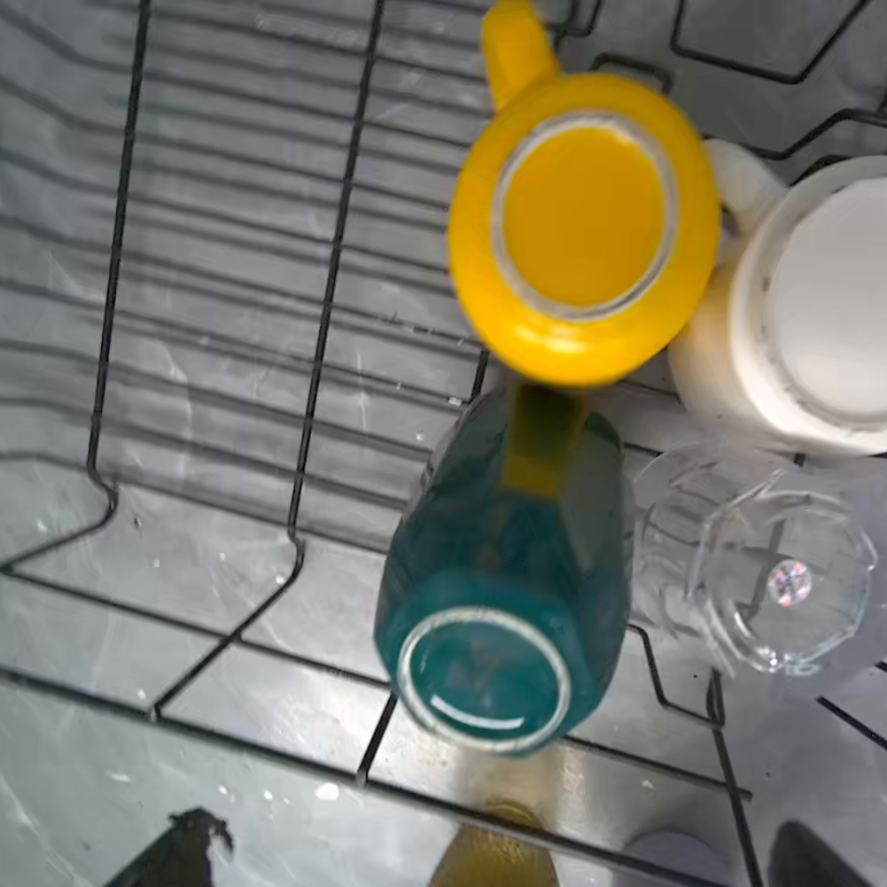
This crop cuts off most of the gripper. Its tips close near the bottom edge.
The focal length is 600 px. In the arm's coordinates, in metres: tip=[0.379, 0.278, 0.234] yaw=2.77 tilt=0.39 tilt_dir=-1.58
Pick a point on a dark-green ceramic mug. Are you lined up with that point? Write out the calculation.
Dark-green ceramic mug: pixel (502, 552)
Going straight down, the gripper lands at: (509, 691)
Gap right in the picture ≈ -0.003 m
Gap up in the picture ≈ 0.034 m
Picture right, in the arm's axes = (cos(yaw), sin(yaw)) = (cos(2.77), sin(2.77)) = (-0.932, 0.363)
Picture up, in the arm's axes = (-sin(yaw), cos(yaw)) = (-0.363, -0.932)
Move = gap right × picture right + gap up × picture up = -0.003 × (-0.932, 0.363) + 0.034 × (-0.363, -0.932) = (-0.010, -0.033) m
Target = tip + move = (0.379, 0.278) + (-0.010, -0.033) = (0.369, 0.245) m
Length of the move = √((-0.010)² + (-0.033)²) = 0.034 m
Lined up (within 0.02 m)? 0.034 ≥ 0.02, so no
